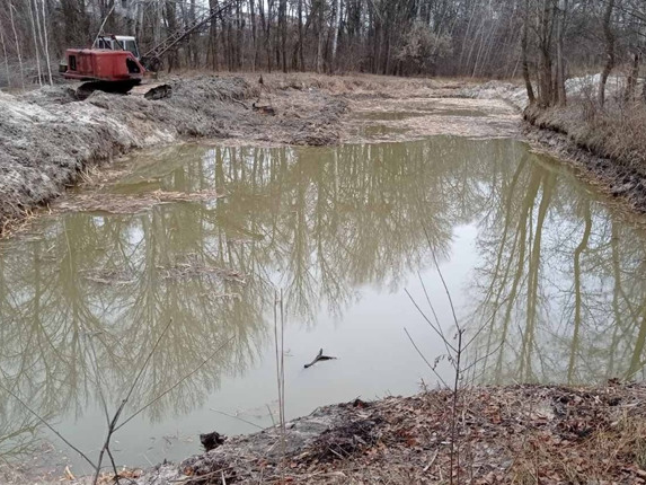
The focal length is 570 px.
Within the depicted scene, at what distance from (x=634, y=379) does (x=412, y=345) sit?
2009mm

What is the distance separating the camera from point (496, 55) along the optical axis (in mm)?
41911

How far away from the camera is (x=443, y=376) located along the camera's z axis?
199 inches

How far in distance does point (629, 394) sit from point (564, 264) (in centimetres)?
411

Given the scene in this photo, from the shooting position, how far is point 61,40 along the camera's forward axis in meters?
33.4

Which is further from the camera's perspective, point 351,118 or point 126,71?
point 351,118

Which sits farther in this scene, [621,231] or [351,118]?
[351,118]

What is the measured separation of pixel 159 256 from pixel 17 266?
1692 mm

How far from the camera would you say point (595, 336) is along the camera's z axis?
5767 millimetres

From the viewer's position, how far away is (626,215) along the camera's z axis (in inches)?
375

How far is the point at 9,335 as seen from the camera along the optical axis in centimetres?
577

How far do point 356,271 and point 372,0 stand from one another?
36.8m

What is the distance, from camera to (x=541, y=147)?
53.6ft

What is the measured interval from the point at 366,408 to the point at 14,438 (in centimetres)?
257

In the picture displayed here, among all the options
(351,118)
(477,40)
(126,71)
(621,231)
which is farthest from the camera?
(477,40)

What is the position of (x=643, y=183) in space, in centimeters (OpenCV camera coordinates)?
(587, -109, 1004)

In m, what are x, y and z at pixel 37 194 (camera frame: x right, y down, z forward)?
(-4.71, -0.79, 9.64)

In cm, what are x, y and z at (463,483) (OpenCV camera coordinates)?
(71, 120, 279)

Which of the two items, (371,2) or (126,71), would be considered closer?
(126,71)

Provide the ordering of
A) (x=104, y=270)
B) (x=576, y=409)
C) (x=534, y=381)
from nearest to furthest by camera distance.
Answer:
(x=576, y=409), (x=534, y=381), (x=104, y=270)

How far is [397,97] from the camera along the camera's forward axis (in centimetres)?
3352

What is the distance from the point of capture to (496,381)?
492cm

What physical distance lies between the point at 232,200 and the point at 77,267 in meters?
3.77
